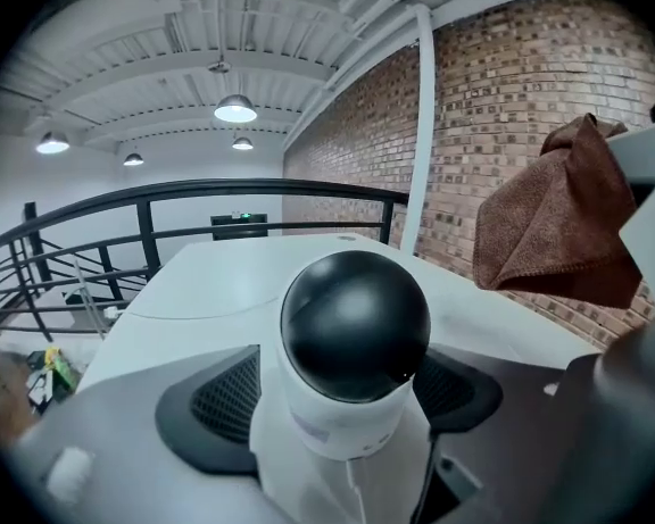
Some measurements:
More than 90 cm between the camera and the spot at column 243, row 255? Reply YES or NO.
NO.
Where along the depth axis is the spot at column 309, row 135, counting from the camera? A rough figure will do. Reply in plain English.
I'd say 285 cm.
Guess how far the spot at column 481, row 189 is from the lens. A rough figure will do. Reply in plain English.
It's about 67 cm away.
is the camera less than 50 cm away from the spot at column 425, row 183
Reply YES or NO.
NO.
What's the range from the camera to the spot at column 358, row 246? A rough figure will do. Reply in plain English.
51 cm from the camera.
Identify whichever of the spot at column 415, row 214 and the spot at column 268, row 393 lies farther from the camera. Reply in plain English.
The spot at column 415, row 214 is deeper.
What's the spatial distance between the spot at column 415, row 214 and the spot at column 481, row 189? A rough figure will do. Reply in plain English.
Close to 40 cm.
